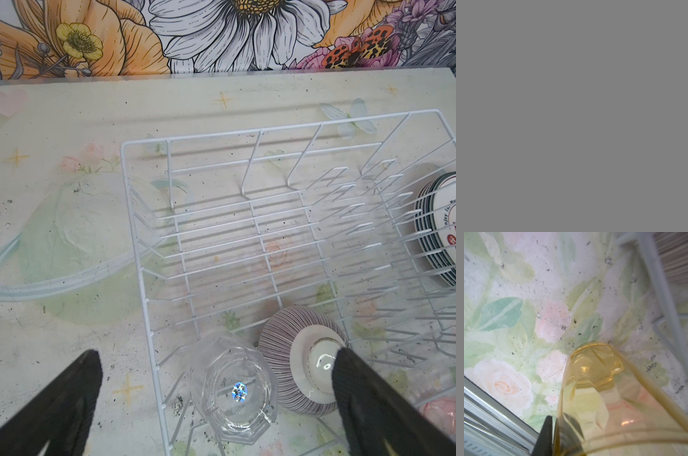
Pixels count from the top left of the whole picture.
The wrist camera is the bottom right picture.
the depth at the spot at (619, 278)? Reply in plain English.
Answer: In camera coordinates, the spot at (619, 278) has a depth of 113mm.
Quick check: how far is the spot at (642, 344) from the spot at (494, 261)? Reply in plain English.
Answer: The straight-line distance between the spot at (642, 344) and the spot at (494, 261) is 154mm.
Has the spot at (656, 319) got more than 300mm of space between it and the camera? Yes or no?
Answer: no
How far would I have to move to get from the spot at (619, 278) to the spot at (550, 307) in a straight line? Reply in plain English.
Answer: As the crow flies, the spot at (619, 278) to the spot at (550, 307) is 62mm.
Work out whether the spot at (642, 344) or the spot at (494, 261) is the more distant one. Reply in plain English.
Answer: Between the spot at (494, 261) and the spot at (642, 344), the one that lies farther from the camera is the spot at (642, 344).
Depth reading at the spot at (488, 415)? Reply in plain English.
Answer: Relative to the camera, the spot at (488, 415) sits at a depth of 168mm.
